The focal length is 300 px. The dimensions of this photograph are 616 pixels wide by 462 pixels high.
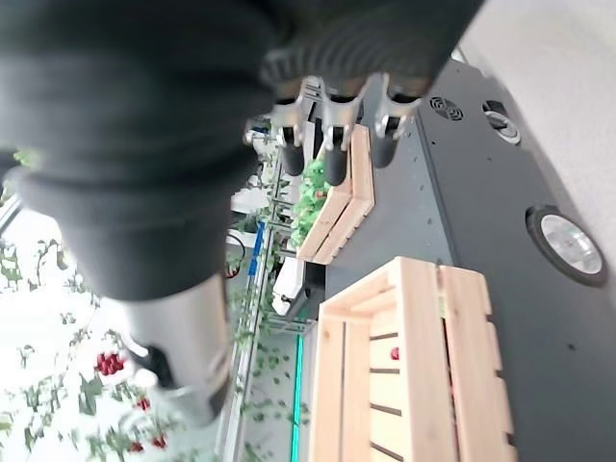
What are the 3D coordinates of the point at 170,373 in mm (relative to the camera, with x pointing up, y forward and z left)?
(-33, 79, 32)

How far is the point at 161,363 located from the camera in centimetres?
7.7

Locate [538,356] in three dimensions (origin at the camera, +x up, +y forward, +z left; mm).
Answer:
(-139, 382, -307)

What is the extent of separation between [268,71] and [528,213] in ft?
2.11

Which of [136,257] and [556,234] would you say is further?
[556,234]

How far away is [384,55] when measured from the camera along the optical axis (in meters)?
0.07

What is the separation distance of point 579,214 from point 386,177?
0.37m

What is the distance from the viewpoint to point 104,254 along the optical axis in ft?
0.20

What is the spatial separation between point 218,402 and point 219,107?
83mm

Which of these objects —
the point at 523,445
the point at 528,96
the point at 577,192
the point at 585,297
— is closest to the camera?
the point at 523,445

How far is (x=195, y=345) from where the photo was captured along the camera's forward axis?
7.8 cm

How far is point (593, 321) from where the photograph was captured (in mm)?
437

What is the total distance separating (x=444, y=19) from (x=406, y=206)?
542mm

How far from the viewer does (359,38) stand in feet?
0.23

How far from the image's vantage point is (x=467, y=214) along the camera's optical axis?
1.621 feet

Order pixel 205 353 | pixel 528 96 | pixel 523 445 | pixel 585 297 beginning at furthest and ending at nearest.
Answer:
pixel 528 96
pixel 585 297
pixel 523 445
pixel 205 353

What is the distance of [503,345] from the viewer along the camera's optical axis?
1.237ft

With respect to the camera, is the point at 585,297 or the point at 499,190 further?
the point at 499,190

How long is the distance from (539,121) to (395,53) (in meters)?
0.88

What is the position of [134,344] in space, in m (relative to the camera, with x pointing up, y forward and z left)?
(-0.024, 0.075, 0.039)

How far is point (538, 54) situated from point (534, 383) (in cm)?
80.9

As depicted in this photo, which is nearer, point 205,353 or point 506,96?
point 205,353

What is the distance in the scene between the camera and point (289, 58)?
0.07 m
